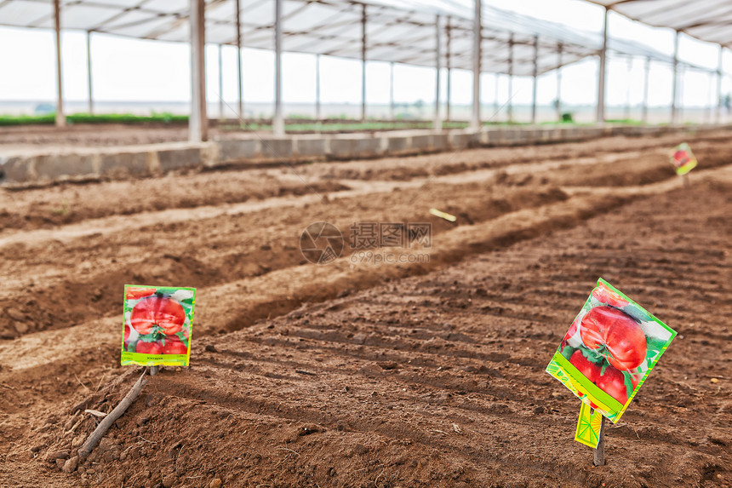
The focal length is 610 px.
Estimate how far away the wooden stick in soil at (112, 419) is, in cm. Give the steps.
Edge pixels: (145, 379), (79, 457)
Physical size: about 40.0 cm
Size in pixels = sqrt((145 - 79)^2 + (457 - 379)^2) = 102 px
Depth = focal length * physical size / size in pixels = 610 * 40.0 / 102 = 239.2 cm
